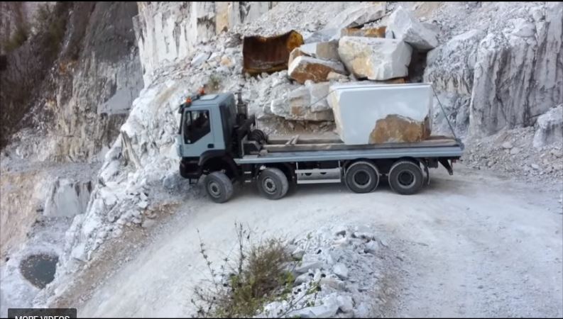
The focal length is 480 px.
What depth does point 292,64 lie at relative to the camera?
1391 cm

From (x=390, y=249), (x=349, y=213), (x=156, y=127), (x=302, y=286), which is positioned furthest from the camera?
(x=156, y=127)

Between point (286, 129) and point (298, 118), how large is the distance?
56cm

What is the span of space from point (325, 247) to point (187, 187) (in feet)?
14.8

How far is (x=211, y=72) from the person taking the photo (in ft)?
49.5

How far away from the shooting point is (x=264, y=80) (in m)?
14.6

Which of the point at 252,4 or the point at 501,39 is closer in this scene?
the point at 501,39

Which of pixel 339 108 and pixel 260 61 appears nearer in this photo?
pixel 339 108

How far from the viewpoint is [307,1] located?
19.5m

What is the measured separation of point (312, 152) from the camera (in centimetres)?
959

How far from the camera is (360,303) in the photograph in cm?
570

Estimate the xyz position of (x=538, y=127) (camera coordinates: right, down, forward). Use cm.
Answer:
(572, -72, 1074)

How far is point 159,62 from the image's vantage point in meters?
24.7

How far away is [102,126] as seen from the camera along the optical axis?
30031 millimetres

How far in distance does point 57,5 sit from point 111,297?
3338cm

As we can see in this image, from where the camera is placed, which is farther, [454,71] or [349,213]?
[454,71]

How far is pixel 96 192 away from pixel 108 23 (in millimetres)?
21807

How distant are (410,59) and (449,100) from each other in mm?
1715

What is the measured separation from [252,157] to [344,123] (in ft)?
6.44

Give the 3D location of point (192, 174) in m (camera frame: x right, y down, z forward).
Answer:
(-1.85, 0.32, 10.07)

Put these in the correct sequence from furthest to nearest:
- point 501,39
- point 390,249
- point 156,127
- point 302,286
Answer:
point 156,127 → point 501,39 → point 390,249 → point 302,286

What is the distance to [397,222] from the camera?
8.14 meters

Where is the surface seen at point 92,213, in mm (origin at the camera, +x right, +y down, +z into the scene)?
(-4518, 1299, 11555)
